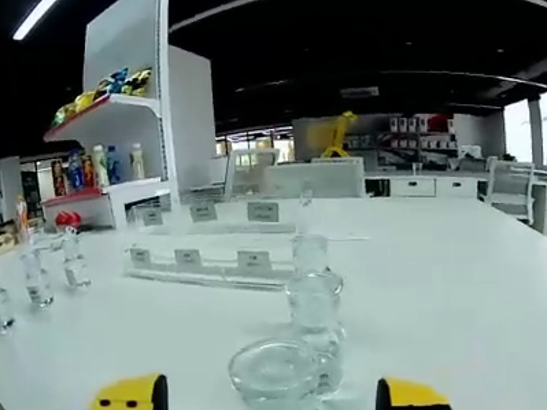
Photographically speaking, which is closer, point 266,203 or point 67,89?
point 266,203

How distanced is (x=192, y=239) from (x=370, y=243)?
338 millimetres

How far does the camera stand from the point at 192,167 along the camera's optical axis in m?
3.39

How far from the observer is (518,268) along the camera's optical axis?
33.5 centimetres

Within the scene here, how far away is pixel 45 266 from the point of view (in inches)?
22.96

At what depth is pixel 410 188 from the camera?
2263 millimetres

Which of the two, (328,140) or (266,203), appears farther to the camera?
(328,140)

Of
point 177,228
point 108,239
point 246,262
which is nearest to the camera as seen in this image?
point 246,262

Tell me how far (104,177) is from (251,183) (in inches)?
37.54

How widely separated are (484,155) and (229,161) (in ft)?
17.23

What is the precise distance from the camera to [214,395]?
0.19 m

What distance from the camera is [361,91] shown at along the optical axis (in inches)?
209.16

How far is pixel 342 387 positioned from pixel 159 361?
0.562 feet

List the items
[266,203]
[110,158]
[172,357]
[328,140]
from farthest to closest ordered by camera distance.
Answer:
[328,140]
[110,158]
[266,203]
[172,357]

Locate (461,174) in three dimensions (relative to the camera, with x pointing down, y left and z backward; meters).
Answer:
(-0.370, -1.929, -2.541)

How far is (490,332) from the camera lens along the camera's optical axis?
211mm

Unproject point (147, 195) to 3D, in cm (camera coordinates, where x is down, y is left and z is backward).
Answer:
(-5.2, 53.9, -116.4)

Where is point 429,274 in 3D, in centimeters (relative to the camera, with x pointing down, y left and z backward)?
(9.6, -22.8, -36.9)

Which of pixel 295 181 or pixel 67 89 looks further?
pixel 67 89

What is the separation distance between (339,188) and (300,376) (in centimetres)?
120.1

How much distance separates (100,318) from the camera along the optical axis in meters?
0.32

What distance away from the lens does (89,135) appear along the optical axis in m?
1.37

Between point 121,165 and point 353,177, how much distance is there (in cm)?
112.7
